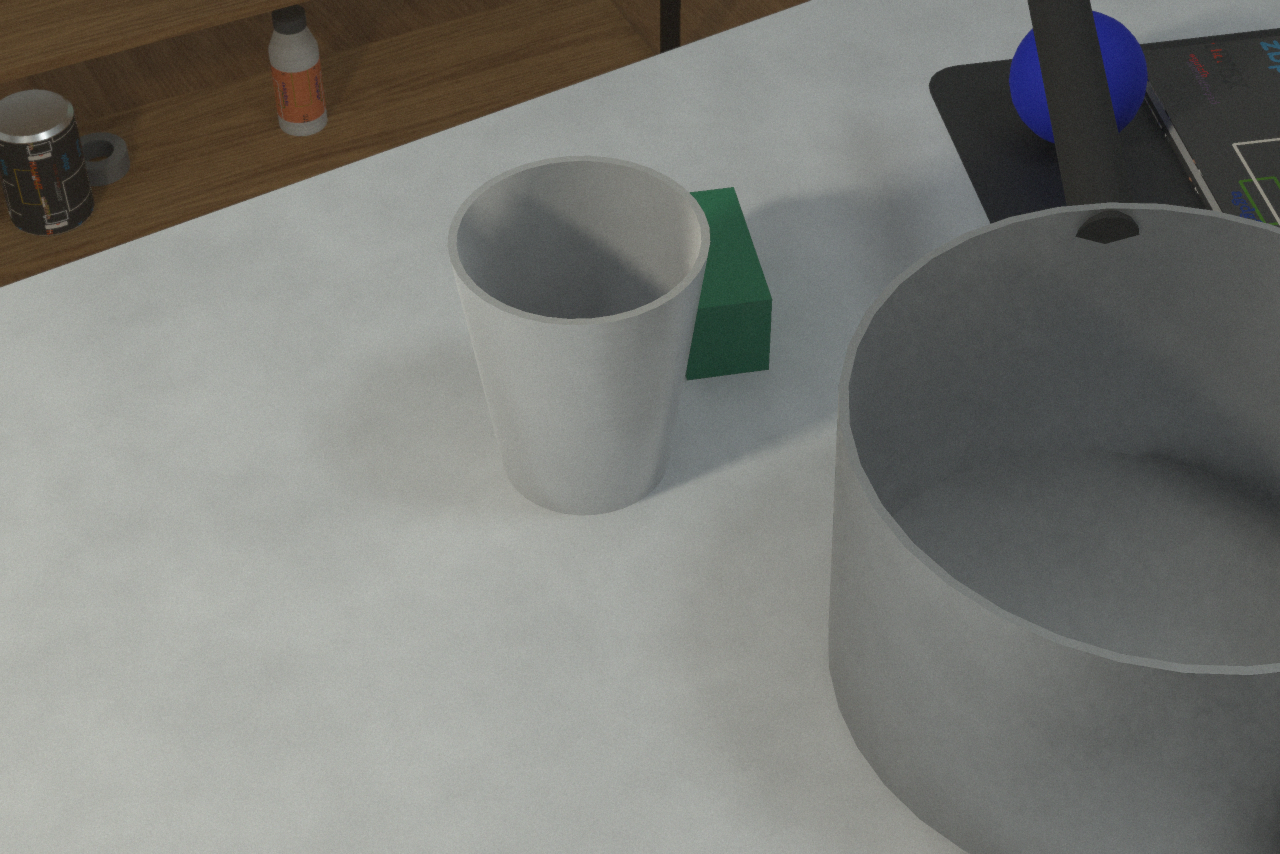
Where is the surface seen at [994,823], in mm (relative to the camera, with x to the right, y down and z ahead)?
(108, 120, 679)

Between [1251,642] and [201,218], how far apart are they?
0.45 metres

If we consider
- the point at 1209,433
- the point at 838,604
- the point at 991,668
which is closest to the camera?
the point at 991,668

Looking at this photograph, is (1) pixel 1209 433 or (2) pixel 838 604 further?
(1) pixel 1209 433

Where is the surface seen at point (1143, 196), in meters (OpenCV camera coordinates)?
(0.208, -0.095, 0.925)

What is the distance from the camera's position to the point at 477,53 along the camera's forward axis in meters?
2.16

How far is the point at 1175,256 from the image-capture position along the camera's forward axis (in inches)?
29.54

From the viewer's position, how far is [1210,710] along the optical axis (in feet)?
2.01

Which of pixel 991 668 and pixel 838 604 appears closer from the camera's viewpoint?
pixel 991 668

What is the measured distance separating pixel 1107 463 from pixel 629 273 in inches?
7.33

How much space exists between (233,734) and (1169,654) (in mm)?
311

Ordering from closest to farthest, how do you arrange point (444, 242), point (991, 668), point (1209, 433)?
1. point (991, 668)
2. point (1209, 433)
3. point (444, 242)

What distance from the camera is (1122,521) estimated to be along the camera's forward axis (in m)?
0.79

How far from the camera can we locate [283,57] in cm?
200.9

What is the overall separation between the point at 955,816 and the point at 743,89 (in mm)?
399

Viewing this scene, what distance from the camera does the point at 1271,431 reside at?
779 mm

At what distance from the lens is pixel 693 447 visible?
0.82m

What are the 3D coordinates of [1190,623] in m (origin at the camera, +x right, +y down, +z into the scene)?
(0.186, 0.066, 0.757)

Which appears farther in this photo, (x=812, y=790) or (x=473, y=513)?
(x=473, y=513)

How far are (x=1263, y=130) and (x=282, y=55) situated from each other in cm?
123.5

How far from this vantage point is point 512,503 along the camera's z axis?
0.81 meters

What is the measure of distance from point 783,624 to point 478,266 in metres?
0.16

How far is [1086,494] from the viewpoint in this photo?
800mm
